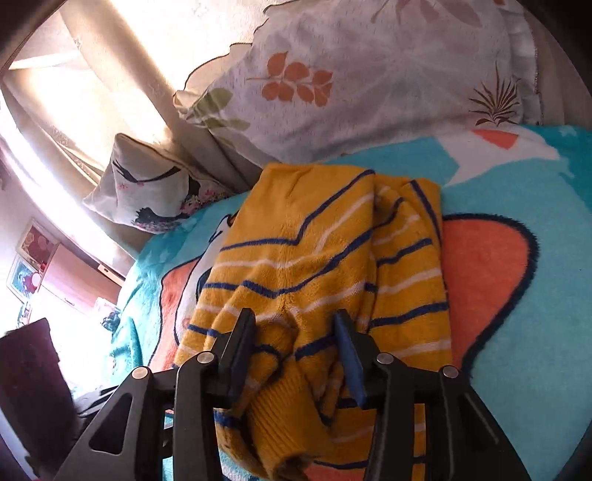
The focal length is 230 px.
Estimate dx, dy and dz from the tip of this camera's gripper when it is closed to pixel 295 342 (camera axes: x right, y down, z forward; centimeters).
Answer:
(0.0, 0.9, -1.8)

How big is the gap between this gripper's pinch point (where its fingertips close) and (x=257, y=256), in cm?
6.2

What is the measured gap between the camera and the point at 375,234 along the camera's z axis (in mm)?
155

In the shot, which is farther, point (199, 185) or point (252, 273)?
point (199, 185)

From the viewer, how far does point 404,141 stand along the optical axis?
0.730 ft

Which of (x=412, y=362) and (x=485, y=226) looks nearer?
(x=412, y=362)

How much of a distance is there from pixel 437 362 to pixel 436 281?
49 mm

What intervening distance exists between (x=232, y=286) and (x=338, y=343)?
3.91 inches

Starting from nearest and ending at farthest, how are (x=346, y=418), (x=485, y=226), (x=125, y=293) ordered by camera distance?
(x=346, y=418) < (x=485, y=226) < (x=125, y=293)

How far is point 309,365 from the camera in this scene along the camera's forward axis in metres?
0.099

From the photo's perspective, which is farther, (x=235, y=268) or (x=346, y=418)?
(x=235, y=268)

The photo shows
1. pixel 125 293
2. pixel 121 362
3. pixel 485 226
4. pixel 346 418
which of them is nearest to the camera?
pixel 346 418

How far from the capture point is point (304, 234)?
0.162m

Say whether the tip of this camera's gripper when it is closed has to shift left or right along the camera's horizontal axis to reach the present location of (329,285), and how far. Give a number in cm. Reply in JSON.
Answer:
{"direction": "right", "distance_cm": 1.9}

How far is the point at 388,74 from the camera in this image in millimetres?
156

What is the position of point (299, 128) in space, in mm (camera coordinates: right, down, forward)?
(8, -157, 253)

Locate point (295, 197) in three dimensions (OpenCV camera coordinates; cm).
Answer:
(0.3, -5.1, 19.8)

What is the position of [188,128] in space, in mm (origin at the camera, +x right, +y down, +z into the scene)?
(-187, -227, 331)

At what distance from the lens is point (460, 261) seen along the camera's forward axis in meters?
0.137

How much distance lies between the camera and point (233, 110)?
9.57 inches

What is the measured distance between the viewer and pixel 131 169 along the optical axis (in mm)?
305

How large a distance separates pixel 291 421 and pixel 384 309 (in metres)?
0.082

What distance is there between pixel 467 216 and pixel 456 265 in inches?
1.91

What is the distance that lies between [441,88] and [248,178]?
0.401m

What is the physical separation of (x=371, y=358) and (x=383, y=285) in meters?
0.065

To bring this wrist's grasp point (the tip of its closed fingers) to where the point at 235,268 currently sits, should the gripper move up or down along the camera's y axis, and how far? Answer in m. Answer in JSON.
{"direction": "up", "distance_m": 0.025}

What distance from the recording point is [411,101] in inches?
6.89
